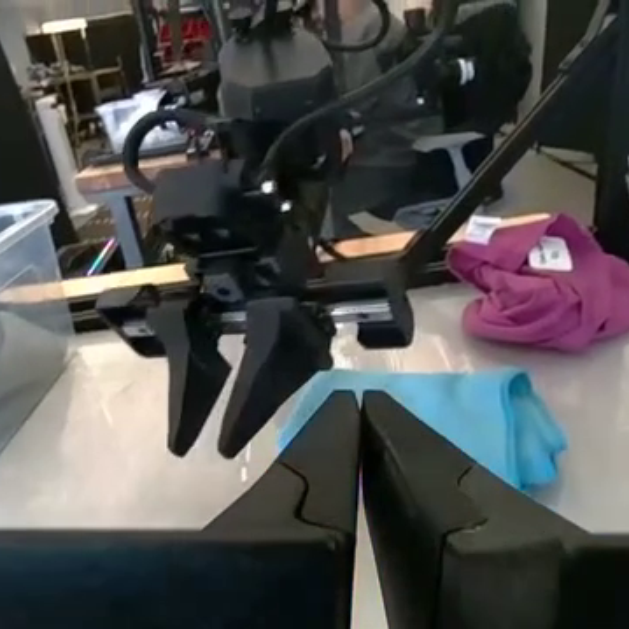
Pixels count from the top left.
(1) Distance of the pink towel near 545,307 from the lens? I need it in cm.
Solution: 43.9
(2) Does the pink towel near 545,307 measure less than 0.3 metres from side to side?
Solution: yes
